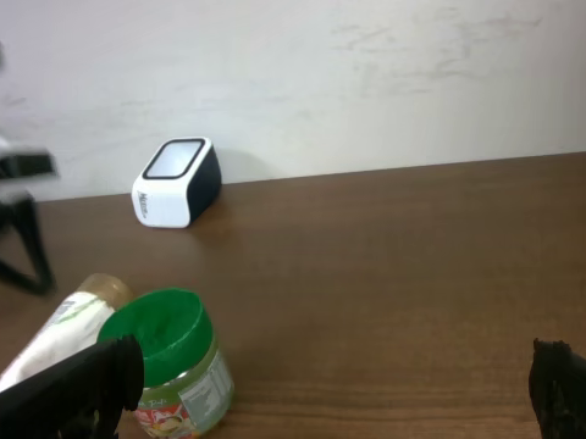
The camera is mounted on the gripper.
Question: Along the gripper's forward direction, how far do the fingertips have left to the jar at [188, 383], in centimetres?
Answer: Approximately 10.6 centimetres.

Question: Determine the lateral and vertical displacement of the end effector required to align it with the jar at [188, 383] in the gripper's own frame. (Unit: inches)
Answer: Move the gripper 3.3 inches left and 4.8 inches down.

